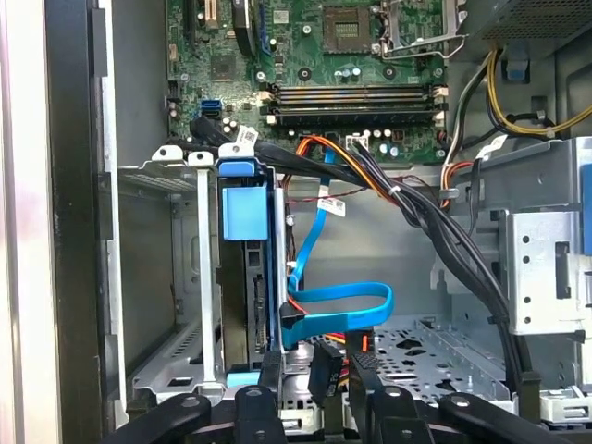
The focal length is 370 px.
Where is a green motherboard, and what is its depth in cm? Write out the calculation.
Position in the image: (315, 43)
Edge pixels: (169, 82), (445, 82)
Span in pixels = 445 − 169 = 276 px
True span ≈ 24.0 cm
Depth = focal length × true span ÷ span in pixels = 370 × 24.0 ÷ 276 = 32.2 cm
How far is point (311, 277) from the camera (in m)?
0.343
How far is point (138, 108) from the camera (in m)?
0.241
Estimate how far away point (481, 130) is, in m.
0.335
